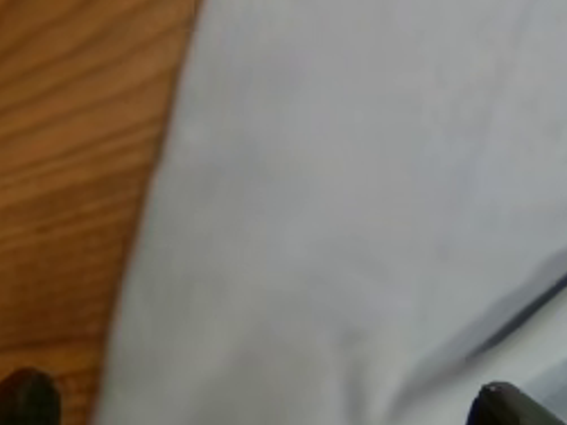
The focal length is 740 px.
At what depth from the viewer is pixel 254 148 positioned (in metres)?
0.25

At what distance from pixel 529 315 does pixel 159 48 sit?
0.15 m

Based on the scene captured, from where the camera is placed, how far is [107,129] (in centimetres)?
24.3

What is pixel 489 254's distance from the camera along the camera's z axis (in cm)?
25.2

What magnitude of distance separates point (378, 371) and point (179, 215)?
0.08 metres

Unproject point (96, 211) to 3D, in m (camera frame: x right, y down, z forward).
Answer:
(-0.062, -0.001, 0.241)

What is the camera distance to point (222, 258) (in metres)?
0.24

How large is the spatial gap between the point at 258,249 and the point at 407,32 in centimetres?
9.1

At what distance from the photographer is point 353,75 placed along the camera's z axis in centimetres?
25.1

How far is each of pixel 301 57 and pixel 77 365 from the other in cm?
12.5

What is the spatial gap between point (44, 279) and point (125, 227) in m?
0.03

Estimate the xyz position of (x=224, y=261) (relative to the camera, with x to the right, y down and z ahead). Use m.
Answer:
(-0.020, 0.016, 0.244)

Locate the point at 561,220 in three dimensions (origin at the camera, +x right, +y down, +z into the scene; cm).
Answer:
(9.6, 0.2, 25.5)

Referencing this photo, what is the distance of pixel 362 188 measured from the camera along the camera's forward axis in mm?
250

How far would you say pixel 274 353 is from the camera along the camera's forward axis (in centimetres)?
24.4

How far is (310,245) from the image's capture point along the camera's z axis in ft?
0.81

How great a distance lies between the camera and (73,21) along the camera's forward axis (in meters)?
0.24

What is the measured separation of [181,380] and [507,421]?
0.17m
